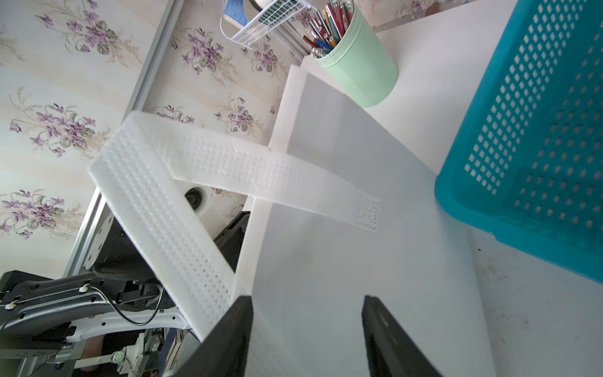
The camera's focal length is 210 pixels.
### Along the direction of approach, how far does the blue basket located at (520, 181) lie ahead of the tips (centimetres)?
Approx. 17.2 cm.

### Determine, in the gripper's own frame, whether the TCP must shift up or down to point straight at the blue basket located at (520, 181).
Down.

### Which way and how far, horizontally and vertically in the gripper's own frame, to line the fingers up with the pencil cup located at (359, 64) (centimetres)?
Right by 9.6 cm; up by 10.2 cm.

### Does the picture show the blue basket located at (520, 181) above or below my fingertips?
Above.

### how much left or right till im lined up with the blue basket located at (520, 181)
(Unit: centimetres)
Right by 26.1 cm.

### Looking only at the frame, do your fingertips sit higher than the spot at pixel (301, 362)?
Yes.

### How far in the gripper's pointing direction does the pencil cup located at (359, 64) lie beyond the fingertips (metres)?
Approx. 0.372 m.

